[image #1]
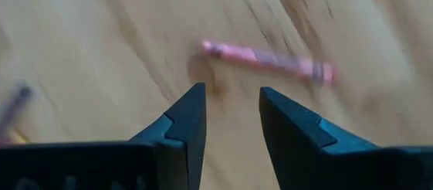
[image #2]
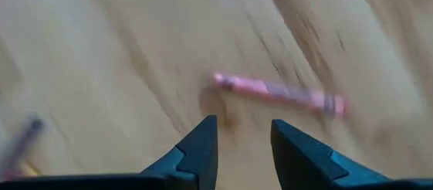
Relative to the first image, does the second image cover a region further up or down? up
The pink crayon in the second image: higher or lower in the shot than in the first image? lower
